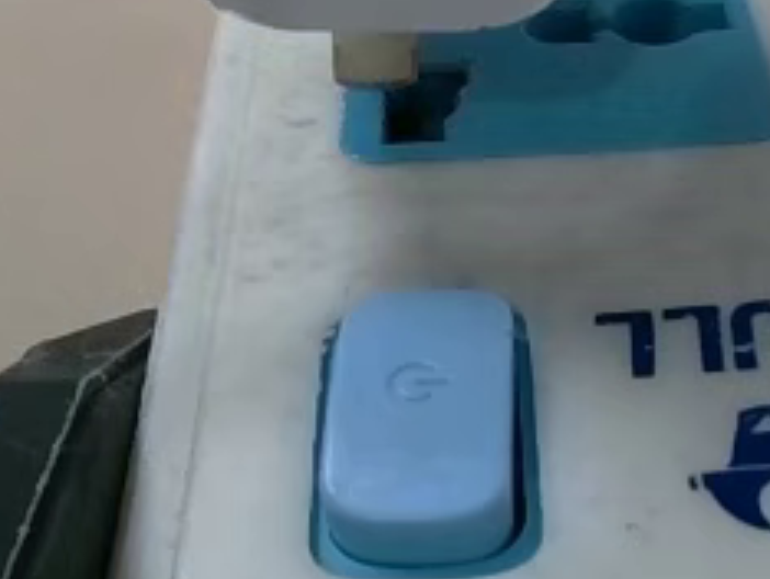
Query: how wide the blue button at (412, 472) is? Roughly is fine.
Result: About 1 cm
